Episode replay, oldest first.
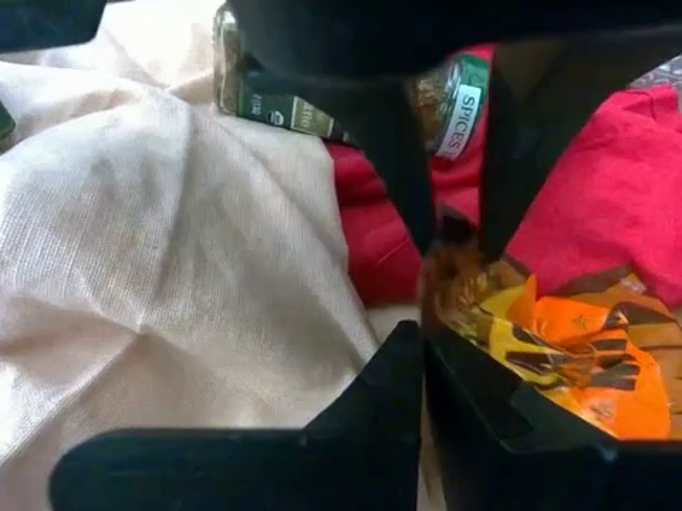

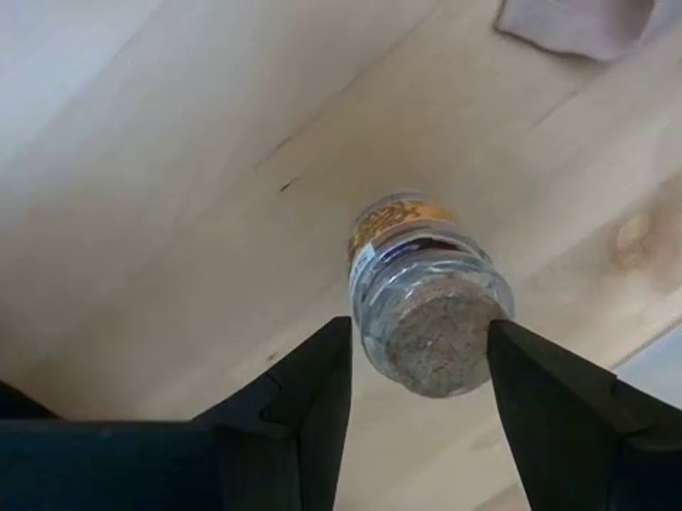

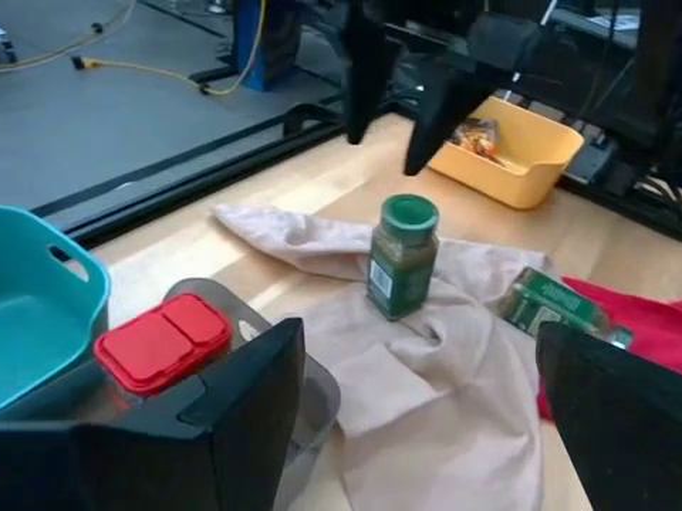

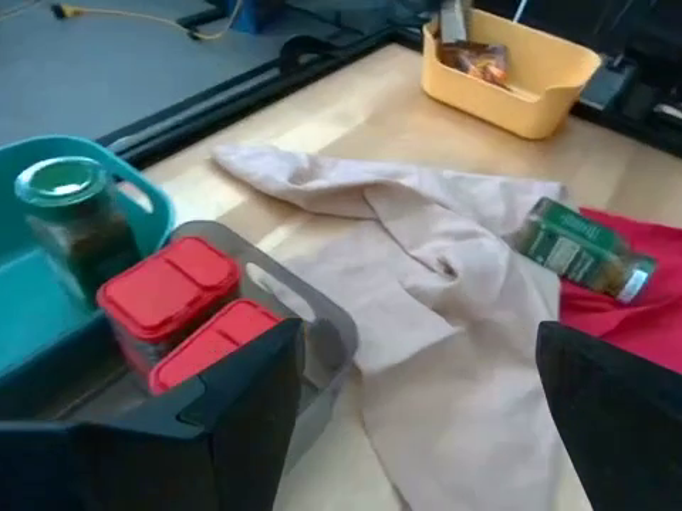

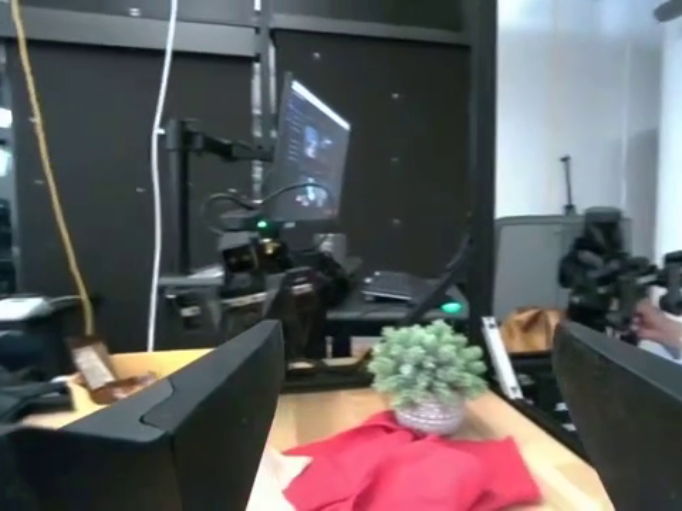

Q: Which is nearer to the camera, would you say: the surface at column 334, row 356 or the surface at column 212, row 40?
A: The surface at column 334, row 356
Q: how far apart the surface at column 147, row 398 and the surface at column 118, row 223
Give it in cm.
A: 235.8 centimeters
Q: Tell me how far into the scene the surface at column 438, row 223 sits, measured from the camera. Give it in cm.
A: 246.7 centimeters
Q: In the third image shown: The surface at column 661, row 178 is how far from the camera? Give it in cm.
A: 69.7 centimeters
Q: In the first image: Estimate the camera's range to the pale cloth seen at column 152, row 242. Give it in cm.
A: 11.4 centimeters
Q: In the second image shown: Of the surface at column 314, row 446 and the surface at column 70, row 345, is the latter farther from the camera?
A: Yes
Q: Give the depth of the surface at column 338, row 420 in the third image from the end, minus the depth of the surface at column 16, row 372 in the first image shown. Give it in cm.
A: 19.3 centimeters
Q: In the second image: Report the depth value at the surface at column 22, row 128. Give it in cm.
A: 13.7 centimeters
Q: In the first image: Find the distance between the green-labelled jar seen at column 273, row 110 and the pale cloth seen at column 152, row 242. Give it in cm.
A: 9.5 centimeters
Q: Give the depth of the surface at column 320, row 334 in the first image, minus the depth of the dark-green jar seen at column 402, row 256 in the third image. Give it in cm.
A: -22.5 centimeters
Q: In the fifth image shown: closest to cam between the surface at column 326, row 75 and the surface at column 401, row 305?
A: The surface at column 401, row 305
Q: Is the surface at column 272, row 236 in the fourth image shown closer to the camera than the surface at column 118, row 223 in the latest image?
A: Yes
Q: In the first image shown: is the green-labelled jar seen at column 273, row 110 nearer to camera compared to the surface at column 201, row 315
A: No
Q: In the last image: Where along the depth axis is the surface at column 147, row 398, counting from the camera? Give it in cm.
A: 6.7 centimeters
